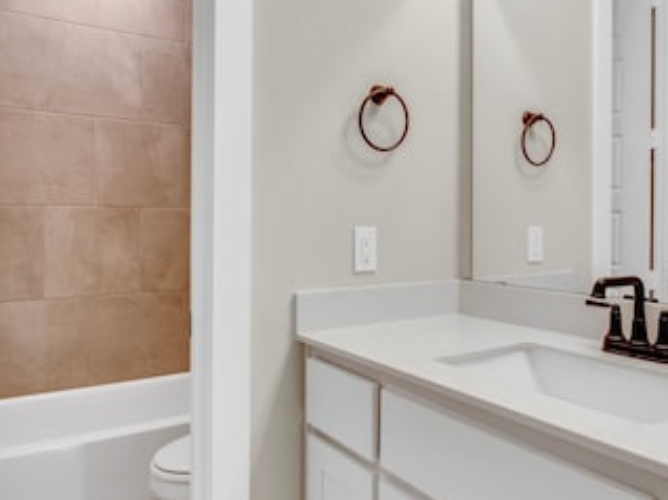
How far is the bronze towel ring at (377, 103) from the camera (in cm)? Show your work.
Edge pixels: (383, 84), (383, 154)
True size: about 18.6 cm
Size in the image = 154 - 84 = 70 px
Focal length: about 560 px
Distance = focal length * true size / size in the image = 560 * 18.6 / 70 = 148.8 cm
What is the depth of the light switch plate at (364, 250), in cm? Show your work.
Edge pixels: (365, 226), (365, 274)
True size: about 12.9 cm
Size in the image = 274 - 226 = 48 px
Distance = focal length * true size / size in the image = 560 * 12.9 / 48 = 150.5 cm
